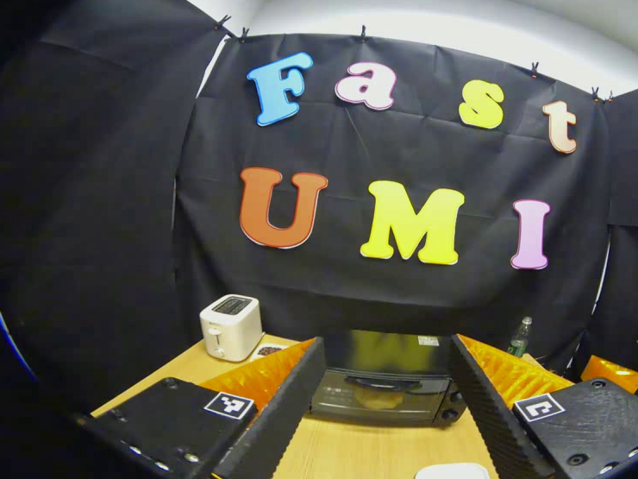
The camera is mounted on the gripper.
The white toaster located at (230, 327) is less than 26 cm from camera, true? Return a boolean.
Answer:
false
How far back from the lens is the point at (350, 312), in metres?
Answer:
Estimated at 0.842 m.
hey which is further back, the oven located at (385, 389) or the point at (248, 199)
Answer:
The point at (248, 199).
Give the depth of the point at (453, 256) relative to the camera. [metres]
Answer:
I'd estimate 0.794 m.
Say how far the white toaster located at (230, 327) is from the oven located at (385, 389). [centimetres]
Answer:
39.2 cm
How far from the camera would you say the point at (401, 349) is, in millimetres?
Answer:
It's about 496 mm away.
